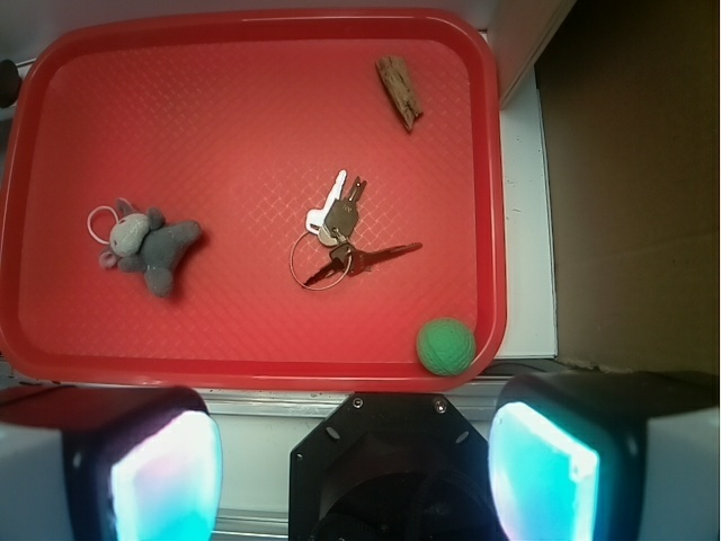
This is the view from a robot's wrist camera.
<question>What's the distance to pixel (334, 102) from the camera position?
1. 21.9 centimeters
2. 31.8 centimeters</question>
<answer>2. 31.8 centimeters</answer>
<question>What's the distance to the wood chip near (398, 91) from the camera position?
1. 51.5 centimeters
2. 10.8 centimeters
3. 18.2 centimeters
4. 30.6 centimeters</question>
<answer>4. 30.6 centimeters</answer>
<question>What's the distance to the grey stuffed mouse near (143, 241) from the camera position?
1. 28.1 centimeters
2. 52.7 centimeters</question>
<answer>1. 28.1 centimeters</answer>
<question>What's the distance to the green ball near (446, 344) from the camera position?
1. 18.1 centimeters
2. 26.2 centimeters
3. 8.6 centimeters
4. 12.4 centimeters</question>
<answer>2. 26.2 centimeters</answer>
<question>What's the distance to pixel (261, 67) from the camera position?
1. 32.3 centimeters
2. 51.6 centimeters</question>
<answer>1. 32.3 centimeters</answer>
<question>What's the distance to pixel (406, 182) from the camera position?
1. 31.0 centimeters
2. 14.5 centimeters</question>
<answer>1. 31.0 centimeters</answer>
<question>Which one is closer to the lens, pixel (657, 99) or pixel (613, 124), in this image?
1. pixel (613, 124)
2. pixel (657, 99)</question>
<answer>2. pixel (657, 99)</answer>
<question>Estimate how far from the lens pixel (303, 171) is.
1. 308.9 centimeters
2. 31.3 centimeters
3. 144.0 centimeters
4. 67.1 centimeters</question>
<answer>2. 31.3 centimeters</answer>
